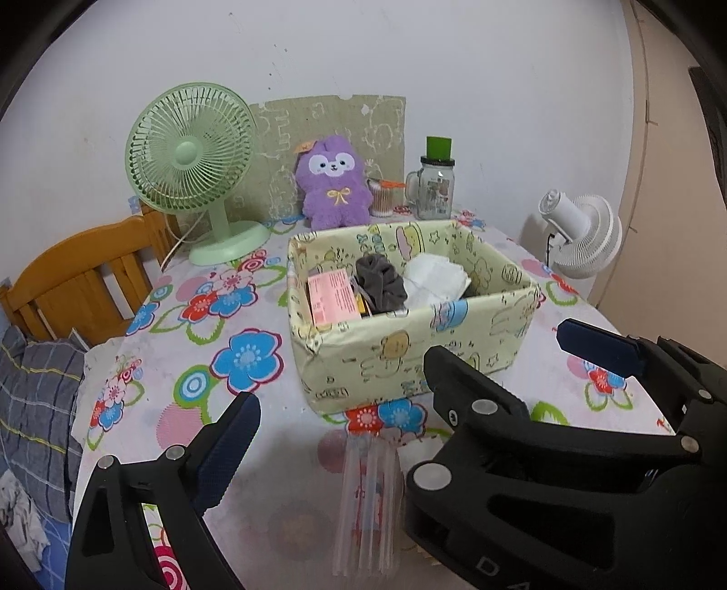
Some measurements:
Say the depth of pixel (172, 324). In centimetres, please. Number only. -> 31.8
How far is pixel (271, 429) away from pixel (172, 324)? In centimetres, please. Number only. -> 23.1
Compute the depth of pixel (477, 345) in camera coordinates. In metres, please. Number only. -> 0.210
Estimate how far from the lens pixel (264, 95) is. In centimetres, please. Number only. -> 42.0
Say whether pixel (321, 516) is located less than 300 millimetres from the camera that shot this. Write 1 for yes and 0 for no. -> 1
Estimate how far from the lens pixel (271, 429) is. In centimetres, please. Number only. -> 21.3
